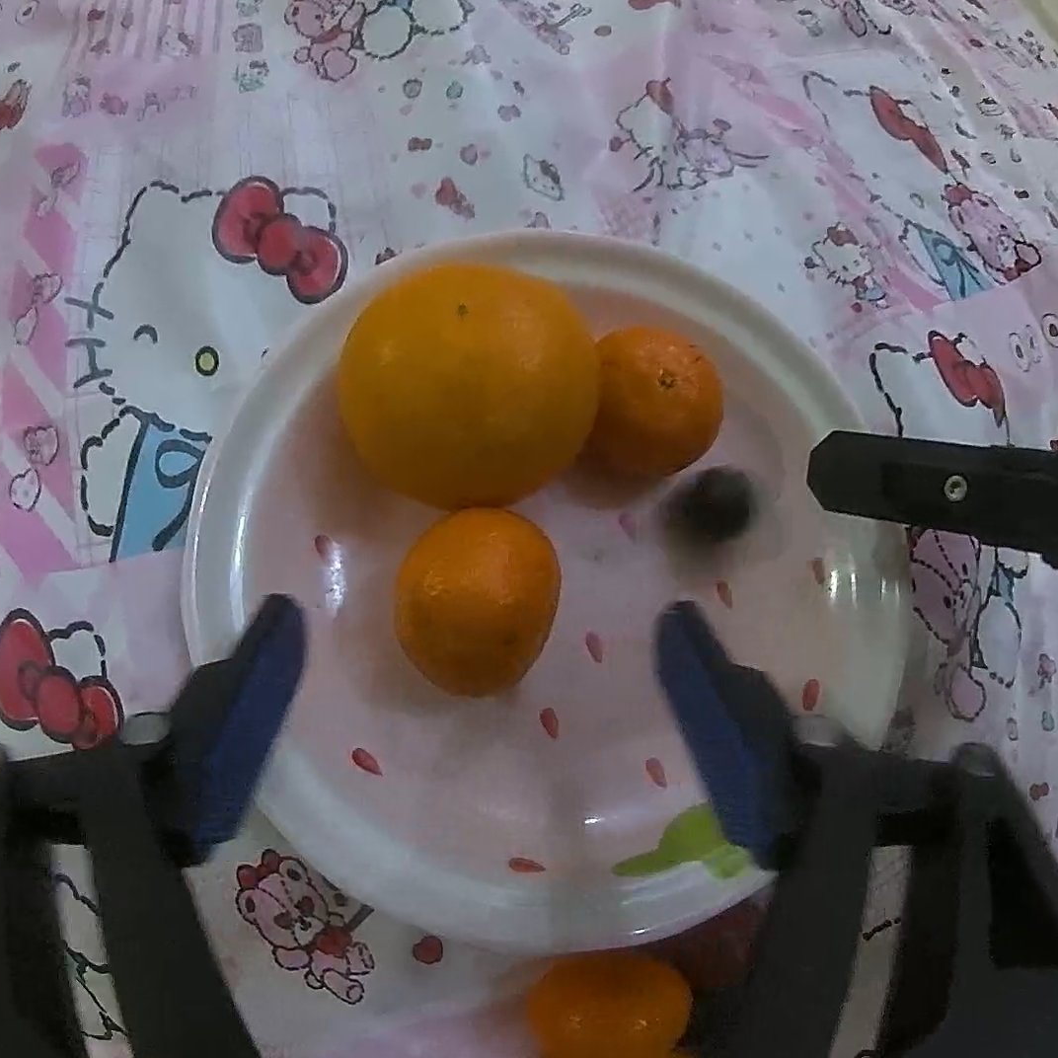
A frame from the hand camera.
(1) Edge to edge, how wide is the small orange? Answer in millimetres. Roughly is fine.
Solution: 37
(2) Which one is more in the foreground, the white plate or the small orange?
Solution: small orange
